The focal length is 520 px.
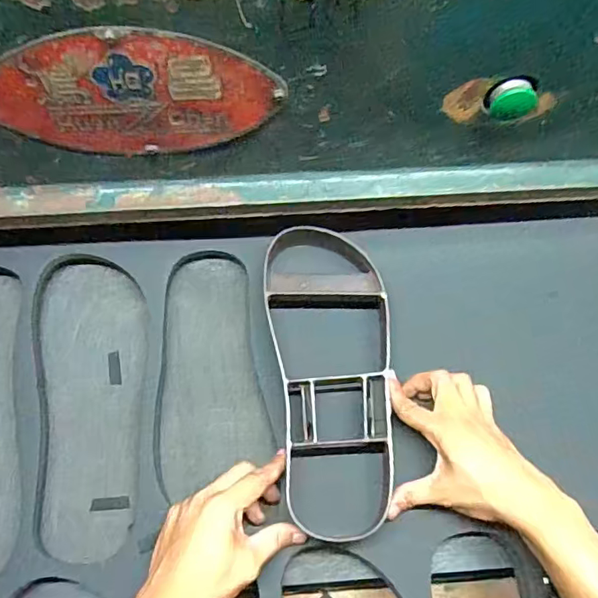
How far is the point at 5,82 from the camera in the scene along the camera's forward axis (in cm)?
38.7

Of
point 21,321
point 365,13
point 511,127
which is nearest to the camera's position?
point 365,13

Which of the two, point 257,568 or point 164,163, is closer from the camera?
point 257,568

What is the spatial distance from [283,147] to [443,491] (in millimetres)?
338

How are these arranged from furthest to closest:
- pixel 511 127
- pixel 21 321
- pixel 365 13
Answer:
pixel 21 321 → pixel 511 127 → pixel 365 13

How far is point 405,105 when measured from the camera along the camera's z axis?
44.6cm

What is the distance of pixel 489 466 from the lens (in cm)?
44.2

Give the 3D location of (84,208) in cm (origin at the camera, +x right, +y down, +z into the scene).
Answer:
(-20.7, -8.8, 50.6)

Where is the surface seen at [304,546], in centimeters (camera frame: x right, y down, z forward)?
(0.5, 22.0, 46.7)

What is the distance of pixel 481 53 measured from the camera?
15.85 inches

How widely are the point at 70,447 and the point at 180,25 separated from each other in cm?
39.8

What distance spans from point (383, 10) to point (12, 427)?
0.491m

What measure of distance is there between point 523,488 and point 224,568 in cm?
25.2

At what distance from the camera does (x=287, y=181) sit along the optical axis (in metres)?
0.515

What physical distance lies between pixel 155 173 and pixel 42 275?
17.8 centimetres

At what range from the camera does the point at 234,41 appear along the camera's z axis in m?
0.373

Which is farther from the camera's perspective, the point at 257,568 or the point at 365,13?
the point at 257,568

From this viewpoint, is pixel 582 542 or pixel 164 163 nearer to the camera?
pixel 582 542

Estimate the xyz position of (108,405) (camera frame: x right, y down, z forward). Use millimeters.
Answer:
(-193, 108, 531)

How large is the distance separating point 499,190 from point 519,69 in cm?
13.5

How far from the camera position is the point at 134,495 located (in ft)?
1.629

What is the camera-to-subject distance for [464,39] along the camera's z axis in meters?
0.389

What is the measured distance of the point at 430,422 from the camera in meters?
0.470
